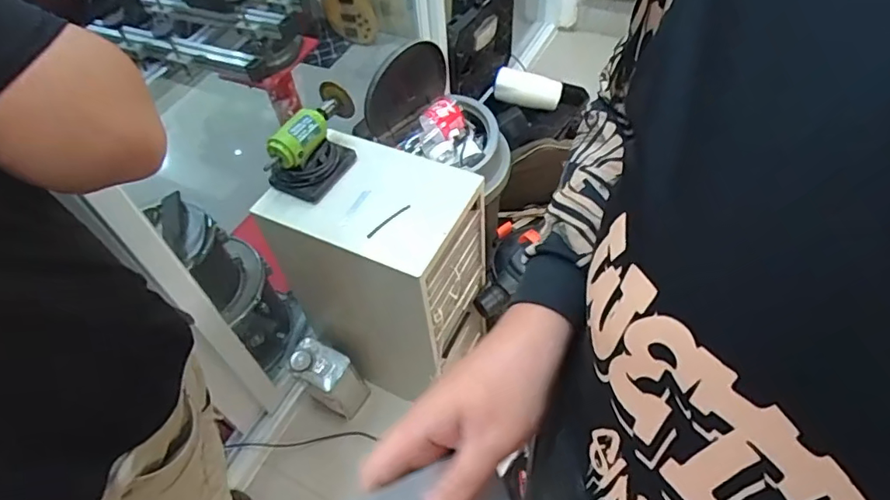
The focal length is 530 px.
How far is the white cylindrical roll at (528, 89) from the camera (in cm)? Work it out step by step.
Edge pixels: (494, 82), (560, 98)
Physical size: about 23.9 cm
Size in the image = sqrt((560 - 494)^2 + (98 - 82)^2) = 68 px
Distance = focal length * physical size / size in the image = 530 * 23.9 / 68 = 186.3 cm
